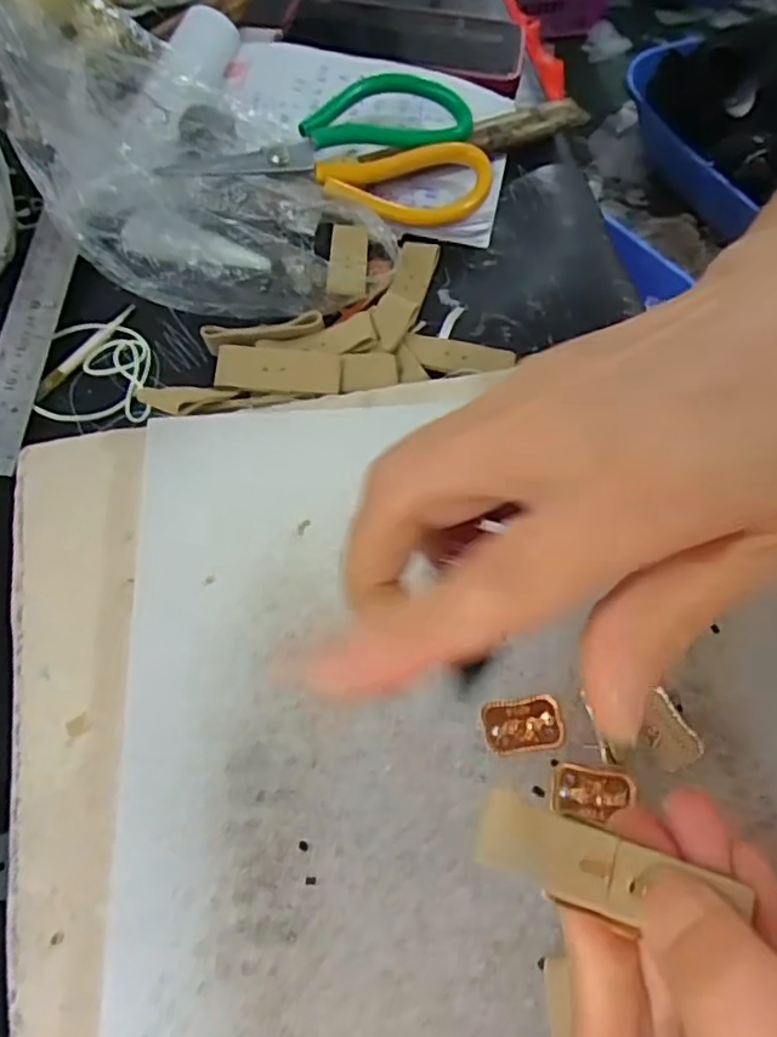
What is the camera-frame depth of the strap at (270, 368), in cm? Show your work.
Edge pixels: (216, 366), (341, 374)
Real size parallel to the image plane ≈ 6.0 cm
Apparent size = √((341 − 216)² + (374 − 366)²) = 125 px
Focal length ≈ 710 px
Distance = focal length × real size ÷ apparent size = 710 × 6.0 ÷ 125 = 34.1 cm
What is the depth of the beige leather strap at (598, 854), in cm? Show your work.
Edge pixels: (480, 811), (751, 920)
Real size parallel to the image plane ≈ 6.0 cm
Apparent size = √((751 − 480)² + (920 − 811)²) = 292 px
Distance = focal length × real size ÷ apparent size = 710 × 6.0 ÷ 292 = 14.6 cm
